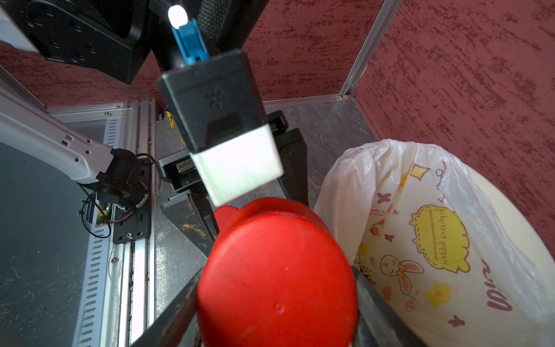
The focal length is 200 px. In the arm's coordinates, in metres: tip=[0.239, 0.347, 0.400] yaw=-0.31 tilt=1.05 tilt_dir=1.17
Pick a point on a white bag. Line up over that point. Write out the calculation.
White bag: at (407, 213)
Spot straight below the gripper: (275, 281)
Gap right in the image ~ 0.230 m
Gap up in the image ~ 0.104 m
Image right, in the arm's axes = (cos(yaw), sin(yaw)) = (cos(-0.31), sin(-0.31)) = (0.952, -0.305)
Image up, in the arm's axes = (-sin(yaw), cos(yaw)) = (0.305, 0.952)
Move = gap right * image right + gap up * image up = 0.230 * (0.952, -0.305) + 0.104 * (0.305, 0.952) = (0.251, 0.029) m
Target = tip + move = (0.239, 0.347) + (0.251, 0.029) = (0.490, 0.376) m
Distance to move = sqrt(0.251**2 + 0.029**2) = 0.253 m
Lined up to begin with (within 0.02 m)? 0.253 >= 0.02, so no
